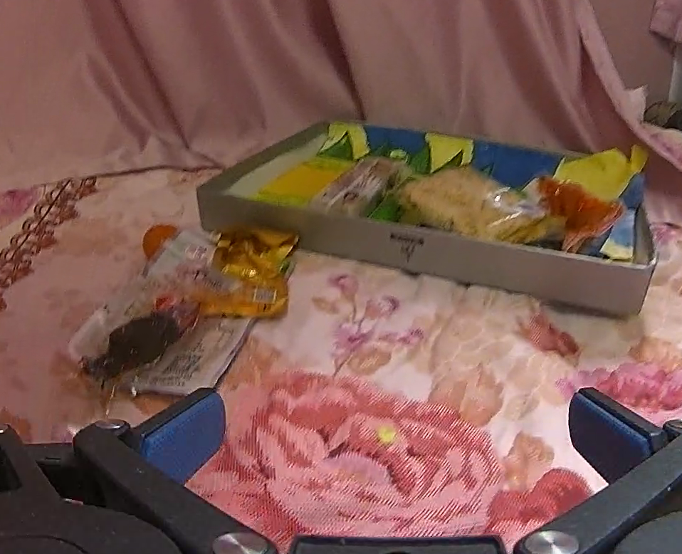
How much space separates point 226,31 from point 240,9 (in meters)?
0.031

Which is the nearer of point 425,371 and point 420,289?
point 425,371

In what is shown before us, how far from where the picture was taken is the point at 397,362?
296 millimetres

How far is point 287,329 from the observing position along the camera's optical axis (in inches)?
12.61

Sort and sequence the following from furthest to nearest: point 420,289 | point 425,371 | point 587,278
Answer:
point 420,289 → point 587,278 → point 425,371

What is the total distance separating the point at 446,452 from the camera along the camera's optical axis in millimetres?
240

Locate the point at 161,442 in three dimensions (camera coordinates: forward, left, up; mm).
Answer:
(99, 36, -33)

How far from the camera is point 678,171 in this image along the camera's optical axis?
43.0 cm

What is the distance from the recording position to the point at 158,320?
29.9cm

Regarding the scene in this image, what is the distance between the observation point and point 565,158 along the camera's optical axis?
0.517 m

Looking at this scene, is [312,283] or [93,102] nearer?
[312,283]

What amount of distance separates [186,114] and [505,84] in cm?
37.0

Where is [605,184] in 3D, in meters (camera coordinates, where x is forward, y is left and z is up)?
(0.483, -0.265, 0.093)

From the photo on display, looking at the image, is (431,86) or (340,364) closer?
(340,364)

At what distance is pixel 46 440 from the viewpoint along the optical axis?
0.233 metres

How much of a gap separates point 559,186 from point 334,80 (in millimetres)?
326

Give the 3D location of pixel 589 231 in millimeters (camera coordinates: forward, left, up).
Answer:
(331, -167, 31)

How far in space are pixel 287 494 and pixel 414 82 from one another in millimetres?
483

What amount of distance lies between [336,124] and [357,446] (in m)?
0.448

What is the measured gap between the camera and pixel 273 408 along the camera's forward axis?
26.2 centimetres

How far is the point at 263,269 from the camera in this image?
0.360 meters

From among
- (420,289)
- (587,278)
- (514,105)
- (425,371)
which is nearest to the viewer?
(425,371)

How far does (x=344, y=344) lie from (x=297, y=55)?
41.0 cm
